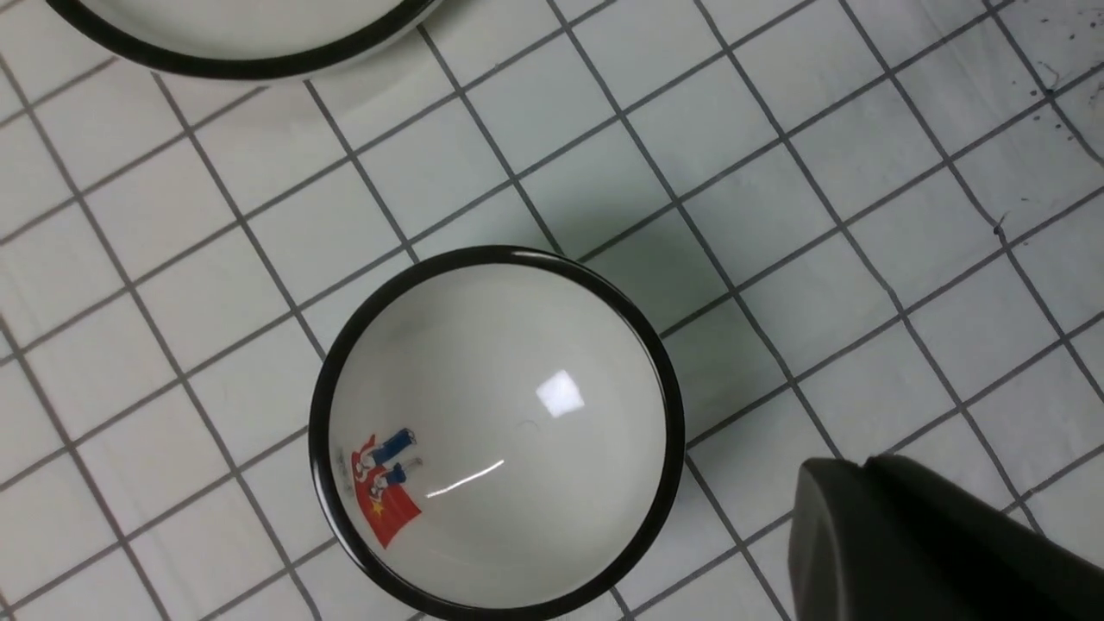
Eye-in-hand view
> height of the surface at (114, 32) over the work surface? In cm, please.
1.9
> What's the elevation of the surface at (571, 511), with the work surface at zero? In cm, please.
1.7
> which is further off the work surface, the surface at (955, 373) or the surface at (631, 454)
surface at (631, 454)
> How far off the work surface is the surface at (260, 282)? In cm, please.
0.0
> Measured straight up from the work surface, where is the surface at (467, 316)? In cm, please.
2.8
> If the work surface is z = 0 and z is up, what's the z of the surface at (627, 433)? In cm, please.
2.8
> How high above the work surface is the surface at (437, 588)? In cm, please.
4.7
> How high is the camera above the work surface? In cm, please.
29.3
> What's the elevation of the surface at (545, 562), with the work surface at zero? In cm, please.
3.0
